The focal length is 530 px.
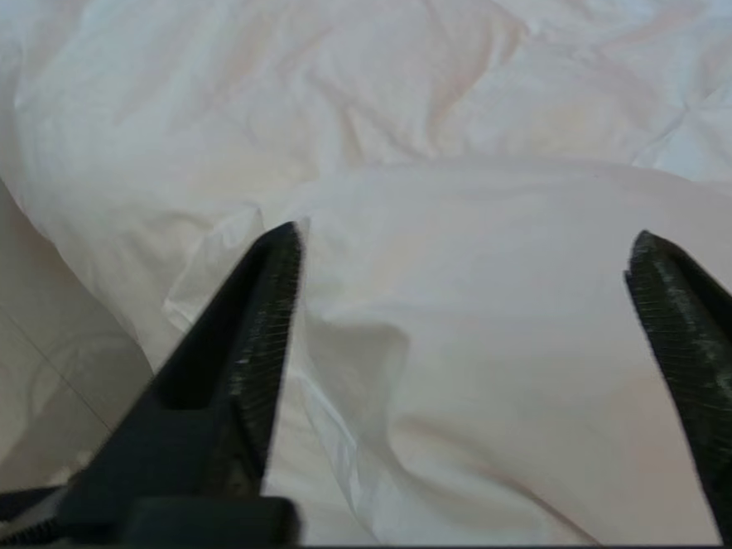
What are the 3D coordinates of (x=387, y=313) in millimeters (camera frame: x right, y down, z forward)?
(11, 19, 260)

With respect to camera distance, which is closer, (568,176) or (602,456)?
(602,456)

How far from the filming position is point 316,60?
1.603 ft

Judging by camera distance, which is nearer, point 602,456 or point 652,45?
point 602,456

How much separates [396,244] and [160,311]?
26.5cm

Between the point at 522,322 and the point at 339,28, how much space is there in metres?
0.387

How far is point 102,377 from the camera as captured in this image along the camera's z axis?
3.614ft

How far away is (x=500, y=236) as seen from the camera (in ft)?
0.886

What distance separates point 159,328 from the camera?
488 millimetres

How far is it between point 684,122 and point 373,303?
32.4cm

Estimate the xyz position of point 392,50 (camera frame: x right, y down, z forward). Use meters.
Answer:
(0.026, -0.205, 0.487)

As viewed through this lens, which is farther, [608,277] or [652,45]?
[652,45]

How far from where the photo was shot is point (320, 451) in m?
0.396

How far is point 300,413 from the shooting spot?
405mm

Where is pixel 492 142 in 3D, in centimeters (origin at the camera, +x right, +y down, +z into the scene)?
(10.6, -11.1, 43.7)

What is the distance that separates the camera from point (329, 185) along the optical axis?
0.362 m

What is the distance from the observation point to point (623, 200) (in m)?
0.259

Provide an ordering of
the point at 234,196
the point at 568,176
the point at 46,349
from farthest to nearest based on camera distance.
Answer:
1. the point at 46,349
2. the point at 234,196
3. the point at 568,176

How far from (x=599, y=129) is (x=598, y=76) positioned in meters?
0.061

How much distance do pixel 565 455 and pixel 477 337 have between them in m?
0.059

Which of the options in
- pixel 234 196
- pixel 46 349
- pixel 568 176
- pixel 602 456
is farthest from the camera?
pixel 46 349

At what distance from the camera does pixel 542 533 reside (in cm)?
18.3

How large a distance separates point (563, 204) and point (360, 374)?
5.59 inches
